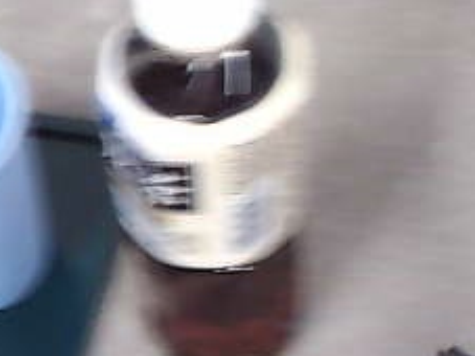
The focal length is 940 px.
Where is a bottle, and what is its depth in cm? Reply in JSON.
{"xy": [204, 80], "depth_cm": 25.7}
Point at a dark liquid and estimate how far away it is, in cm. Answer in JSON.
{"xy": [222, 321], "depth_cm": 35.2}
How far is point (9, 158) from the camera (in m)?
0.35
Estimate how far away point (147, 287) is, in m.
0.36
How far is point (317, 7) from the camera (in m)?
0.50
